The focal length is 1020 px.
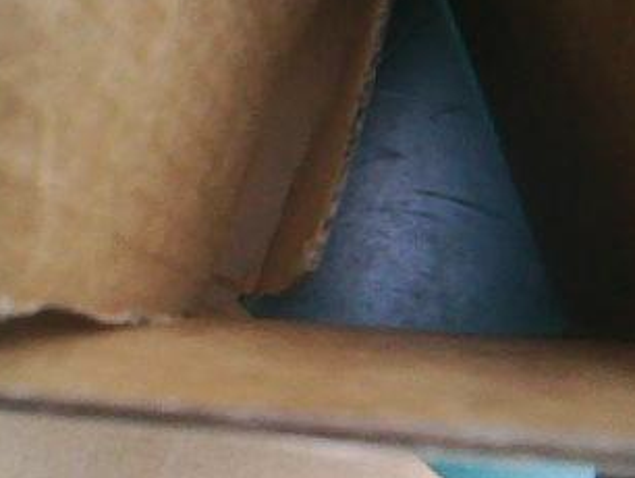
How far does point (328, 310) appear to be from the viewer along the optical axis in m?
0.235

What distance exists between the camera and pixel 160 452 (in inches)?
9.14

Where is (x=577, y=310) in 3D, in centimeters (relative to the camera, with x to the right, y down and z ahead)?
(5.7, 1.5, 23.1)

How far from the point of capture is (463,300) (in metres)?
0.235

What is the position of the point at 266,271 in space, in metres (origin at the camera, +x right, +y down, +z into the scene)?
(-0.012, 0.007, 0.234)

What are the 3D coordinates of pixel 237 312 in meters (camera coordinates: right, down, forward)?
(-0.018, 0.017, 0.232)

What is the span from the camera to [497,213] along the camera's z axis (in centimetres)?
23.7

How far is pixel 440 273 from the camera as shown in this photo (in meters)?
0.236

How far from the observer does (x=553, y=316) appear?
9.25 inches

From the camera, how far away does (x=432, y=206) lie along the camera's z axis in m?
0.238

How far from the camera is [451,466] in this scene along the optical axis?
0.232 m

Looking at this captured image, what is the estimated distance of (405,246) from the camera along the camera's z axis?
0.237 metres
